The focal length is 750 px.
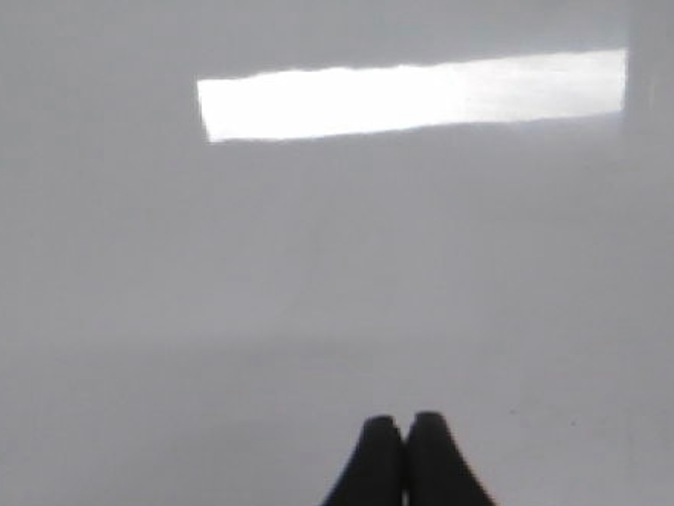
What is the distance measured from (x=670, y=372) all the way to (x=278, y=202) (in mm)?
109

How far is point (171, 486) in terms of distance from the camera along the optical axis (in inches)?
7.22

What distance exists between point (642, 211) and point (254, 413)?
11.3cm

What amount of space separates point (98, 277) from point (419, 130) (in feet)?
0.30

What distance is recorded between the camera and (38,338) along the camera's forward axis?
0.639ft

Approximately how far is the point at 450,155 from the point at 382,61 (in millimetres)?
33

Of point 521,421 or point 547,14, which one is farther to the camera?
point 547,14

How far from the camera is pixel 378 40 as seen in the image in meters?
0.21

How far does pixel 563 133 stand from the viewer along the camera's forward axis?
200mm

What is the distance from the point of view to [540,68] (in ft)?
0.68

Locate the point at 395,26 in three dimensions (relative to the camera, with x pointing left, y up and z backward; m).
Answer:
(-0.017, 0.064, -0.213)

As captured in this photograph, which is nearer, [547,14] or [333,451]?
[333,451]

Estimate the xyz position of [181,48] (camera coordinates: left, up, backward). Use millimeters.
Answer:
(43, 57, -215)

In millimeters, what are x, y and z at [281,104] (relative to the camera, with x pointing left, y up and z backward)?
(15, 40, -207)

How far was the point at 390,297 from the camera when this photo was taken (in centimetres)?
19.0

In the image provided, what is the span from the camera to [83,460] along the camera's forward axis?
0.612 ft

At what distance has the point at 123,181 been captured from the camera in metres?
0.20

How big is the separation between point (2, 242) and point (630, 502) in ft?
0.56

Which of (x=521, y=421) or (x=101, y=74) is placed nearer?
(x=521, y=421)

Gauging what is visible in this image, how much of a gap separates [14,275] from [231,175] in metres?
0.06

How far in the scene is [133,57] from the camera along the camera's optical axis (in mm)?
215
